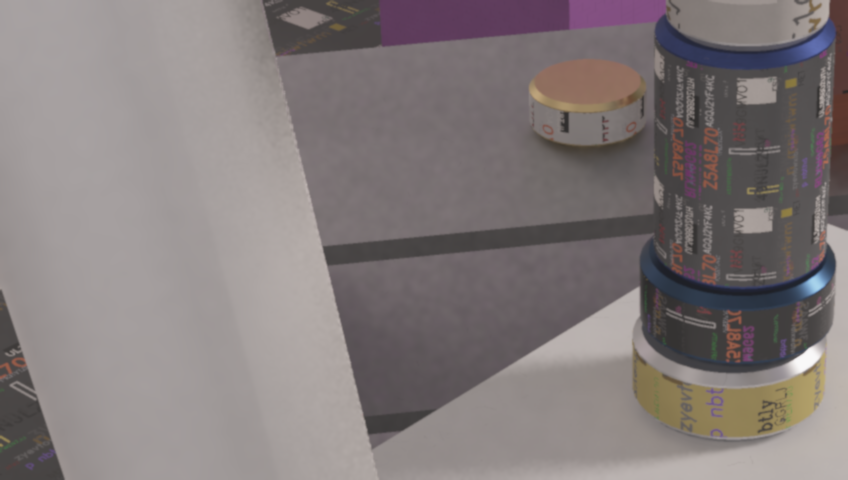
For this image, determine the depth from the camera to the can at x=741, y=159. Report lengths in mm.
The depth of the can at x=741, y=159 is 969 mm.
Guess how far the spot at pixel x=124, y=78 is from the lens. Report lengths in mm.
Along the camera's viewing axis, the spot at pixel x=124, y=78 is 506 mm out.
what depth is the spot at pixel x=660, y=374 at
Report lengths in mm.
The estimated depth of the spot at pixel x=660, y=374 from the camera is 1027 mm.
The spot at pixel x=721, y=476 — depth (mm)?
The spot at pixel x=721, y=476 sits 1008 mm from the camera.
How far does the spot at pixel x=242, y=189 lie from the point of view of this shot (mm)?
From the viewpoint of this photo, the spot at pixel x=242, y=189 is 533 mm away.
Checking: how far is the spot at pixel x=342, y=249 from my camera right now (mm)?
The depth of the spot at pixel x=342, y=249 is 1601 mm.
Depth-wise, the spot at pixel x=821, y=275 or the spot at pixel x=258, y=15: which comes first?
When the spot at pixel x=821, y=275 and the spot at pixel x=258, y=15 are compared by distance to the camera, the closer is the spot at pixel x=258, y=15.
